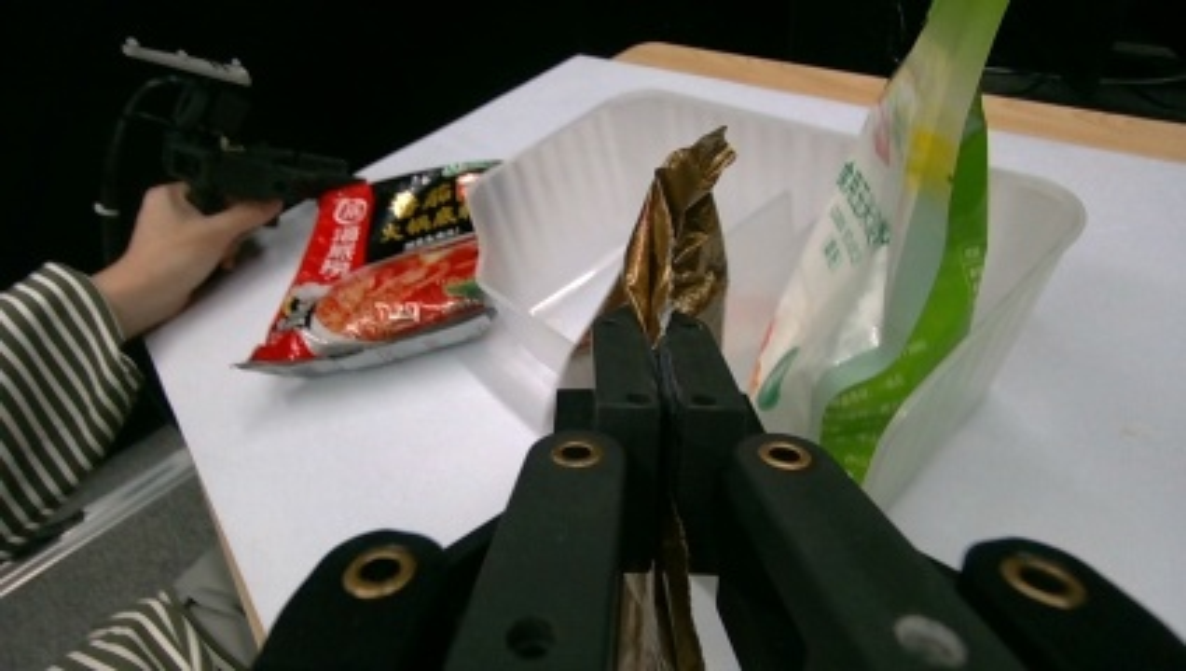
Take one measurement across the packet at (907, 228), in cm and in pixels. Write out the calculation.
Real size ≈ 6.0 cm
Endpoints: (833, 191), (983, 266)
Size in the image = sqrt((983 - 833)^2 + (266 - 191)^2) = 168 px
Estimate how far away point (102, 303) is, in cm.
40.9
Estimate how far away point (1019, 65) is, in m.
1.704
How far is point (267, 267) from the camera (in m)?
0.484
